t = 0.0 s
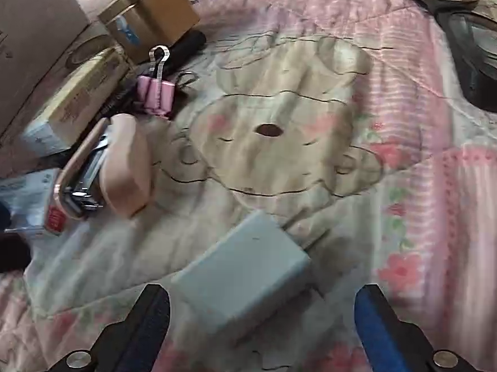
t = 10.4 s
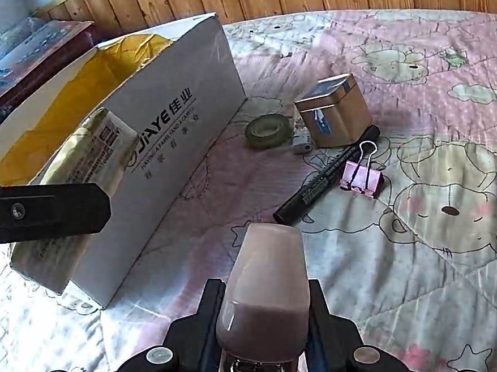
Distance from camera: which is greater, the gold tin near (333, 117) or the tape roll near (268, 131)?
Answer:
the tape roll
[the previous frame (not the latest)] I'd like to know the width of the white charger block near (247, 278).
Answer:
4.2 centimeters
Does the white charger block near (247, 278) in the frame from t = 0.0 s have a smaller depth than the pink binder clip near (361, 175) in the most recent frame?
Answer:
yes
